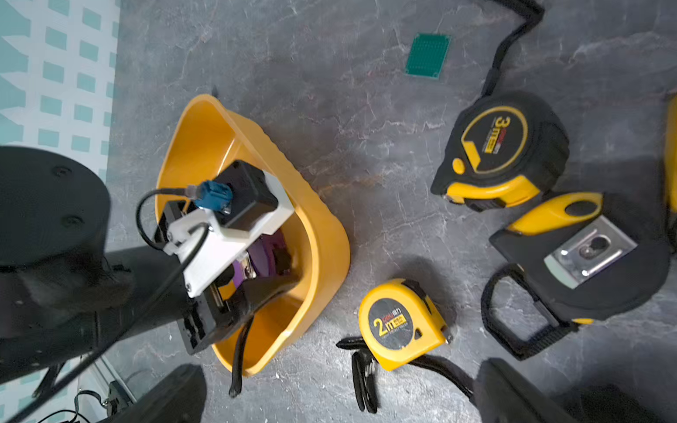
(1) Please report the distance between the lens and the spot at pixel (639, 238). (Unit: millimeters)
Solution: 138
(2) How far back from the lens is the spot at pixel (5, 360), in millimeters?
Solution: 158
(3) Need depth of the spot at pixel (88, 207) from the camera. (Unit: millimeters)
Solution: 143
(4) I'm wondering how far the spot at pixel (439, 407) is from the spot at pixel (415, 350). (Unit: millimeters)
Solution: 53
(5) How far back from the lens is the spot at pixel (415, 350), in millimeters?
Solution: 205
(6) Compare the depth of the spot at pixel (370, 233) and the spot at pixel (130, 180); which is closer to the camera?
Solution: spot at pixel (370, 233)
